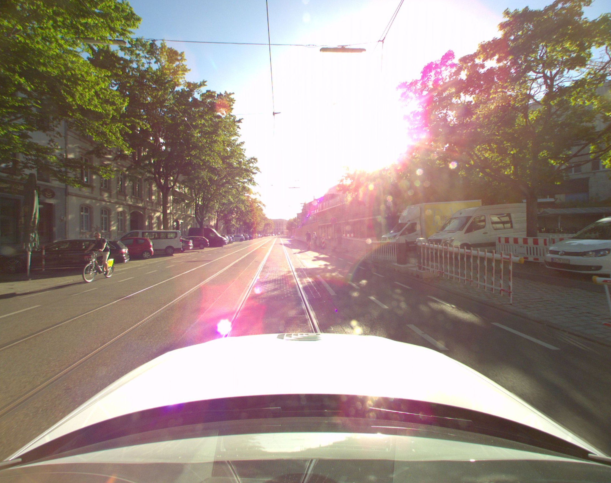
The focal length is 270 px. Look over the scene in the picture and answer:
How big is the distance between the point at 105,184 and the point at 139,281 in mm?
18461

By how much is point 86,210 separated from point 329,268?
1986 centimetres

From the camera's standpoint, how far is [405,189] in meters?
24.9

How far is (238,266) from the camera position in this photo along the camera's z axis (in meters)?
12.5

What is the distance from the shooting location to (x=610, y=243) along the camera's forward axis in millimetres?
7371

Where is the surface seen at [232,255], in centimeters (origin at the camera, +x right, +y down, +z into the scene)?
(-533, 98, 1920)

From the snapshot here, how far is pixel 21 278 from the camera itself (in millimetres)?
9651

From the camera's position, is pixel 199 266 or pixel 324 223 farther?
pixel 324 223

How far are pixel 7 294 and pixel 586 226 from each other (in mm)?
17521

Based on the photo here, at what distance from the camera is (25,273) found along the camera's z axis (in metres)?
9.92

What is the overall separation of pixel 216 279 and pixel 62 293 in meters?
4.17

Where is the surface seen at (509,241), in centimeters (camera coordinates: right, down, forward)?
(853, 1, 1153)

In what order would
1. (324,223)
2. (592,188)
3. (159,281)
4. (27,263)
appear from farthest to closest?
(324,223) > (592,188) > (27,263) > (159,281)

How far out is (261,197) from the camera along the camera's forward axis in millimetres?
41836

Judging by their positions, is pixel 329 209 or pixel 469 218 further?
pixel 329 209

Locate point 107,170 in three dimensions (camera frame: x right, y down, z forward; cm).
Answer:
(-997, -350, 1290)

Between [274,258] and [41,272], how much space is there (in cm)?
1084

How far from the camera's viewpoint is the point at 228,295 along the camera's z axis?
662cm

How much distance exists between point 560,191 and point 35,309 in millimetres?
54223

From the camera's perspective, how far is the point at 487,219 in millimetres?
13289

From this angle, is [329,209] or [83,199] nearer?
[83,199]

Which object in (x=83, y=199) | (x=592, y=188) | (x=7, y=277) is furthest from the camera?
(x=592, y=188)

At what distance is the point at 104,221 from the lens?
72.2ft
